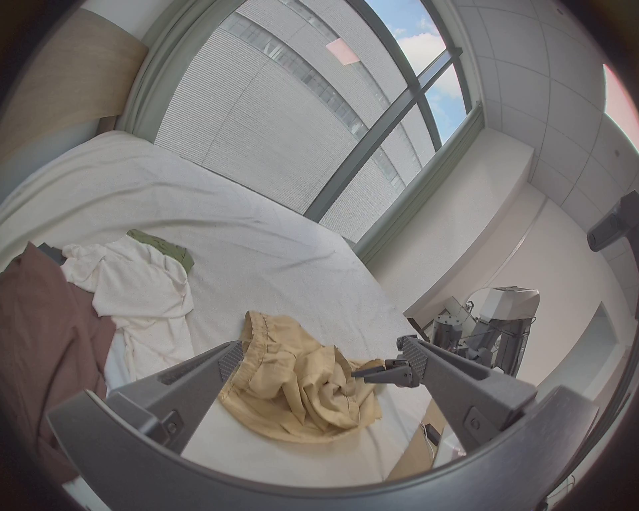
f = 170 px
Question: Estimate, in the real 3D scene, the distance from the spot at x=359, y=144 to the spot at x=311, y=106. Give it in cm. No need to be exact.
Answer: 54cm

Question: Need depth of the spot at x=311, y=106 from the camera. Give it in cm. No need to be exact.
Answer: 100cm

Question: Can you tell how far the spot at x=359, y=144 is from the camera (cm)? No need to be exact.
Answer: 134cm

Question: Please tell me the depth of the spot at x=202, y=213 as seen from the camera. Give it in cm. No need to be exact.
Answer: 53cm

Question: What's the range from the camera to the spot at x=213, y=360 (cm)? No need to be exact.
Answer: 6cm

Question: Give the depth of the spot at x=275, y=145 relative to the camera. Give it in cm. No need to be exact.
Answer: 109cm

